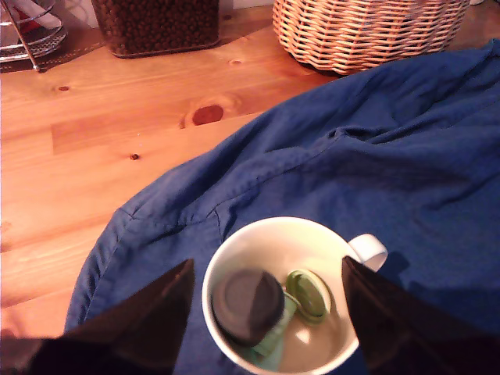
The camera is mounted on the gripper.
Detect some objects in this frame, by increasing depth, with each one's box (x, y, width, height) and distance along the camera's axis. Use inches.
black round cap: [212, 269, 72, 78], 7.0 in
white mug: [202, 217, 186, 158], 8.0 in
blue cloth: [66, 40, 434, 335], 11.0 in
wicker basket: [273, 0, 197, 74], 14.9 in
metal wire rack: [0, 0, 68, 72], 16.2 in
coffee bean container: [91, 0, 129, 58], 16.3 in

